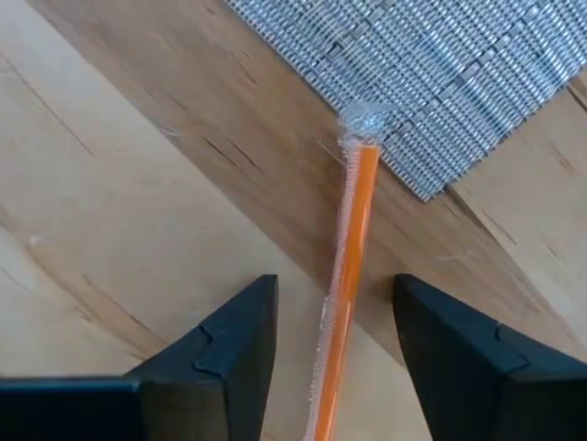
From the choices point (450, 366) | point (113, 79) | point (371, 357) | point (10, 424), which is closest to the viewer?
point (10, 424)

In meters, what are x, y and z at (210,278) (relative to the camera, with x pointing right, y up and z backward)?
(-0.022, -0.016, -0.108)

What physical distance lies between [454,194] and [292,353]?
6.3 centimetres

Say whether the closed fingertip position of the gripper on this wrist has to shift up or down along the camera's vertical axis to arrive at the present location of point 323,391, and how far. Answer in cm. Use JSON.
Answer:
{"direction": "down", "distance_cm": 3.0}

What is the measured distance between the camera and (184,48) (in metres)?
0.09

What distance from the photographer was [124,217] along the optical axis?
104 millimetres

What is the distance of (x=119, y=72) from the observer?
0.307 feet

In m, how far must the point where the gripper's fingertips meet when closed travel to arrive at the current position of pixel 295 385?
0.03

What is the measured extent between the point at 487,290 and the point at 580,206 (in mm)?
32

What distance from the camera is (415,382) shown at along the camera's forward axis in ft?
0.30

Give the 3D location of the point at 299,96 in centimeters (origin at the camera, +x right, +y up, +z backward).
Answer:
(0.1, 2.9, -9.4)

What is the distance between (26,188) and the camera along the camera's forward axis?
0.335 ft

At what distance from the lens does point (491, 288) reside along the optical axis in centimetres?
10.7

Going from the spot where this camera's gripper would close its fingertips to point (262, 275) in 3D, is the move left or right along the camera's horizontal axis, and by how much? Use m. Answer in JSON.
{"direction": "left", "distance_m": 0.021}

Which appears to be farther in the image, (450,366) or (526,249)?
(526,249)

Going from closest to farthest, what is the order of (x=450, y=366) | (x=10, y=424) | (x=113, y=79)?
1. (x=10, y=424)
2. (x=450, y=366)
3. (x=113, y=79)

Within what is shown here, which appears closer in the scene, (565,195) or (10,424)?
(10,424)

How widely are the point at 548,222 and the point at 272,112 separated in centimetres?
7.6

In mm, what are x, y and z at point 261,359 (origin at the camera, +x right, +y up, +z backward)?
(-7, -29, -82)

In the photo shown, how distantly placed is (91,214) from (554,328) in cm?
13.1

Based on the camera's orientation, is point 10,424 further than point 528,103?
No

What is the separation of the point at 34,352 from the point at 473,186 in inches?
5.17

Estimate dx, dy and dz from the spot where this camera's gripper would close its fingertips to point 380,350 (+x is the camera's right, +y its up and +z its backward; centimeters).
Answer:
(1.2, -1.9, -0.5)

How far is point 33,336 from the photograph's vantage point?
115 millimetres

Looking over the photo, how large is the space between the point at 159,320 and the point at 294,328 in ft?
0.12

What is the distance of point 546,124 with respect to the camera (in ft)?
0.31

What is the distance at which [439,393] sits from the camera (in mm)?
77
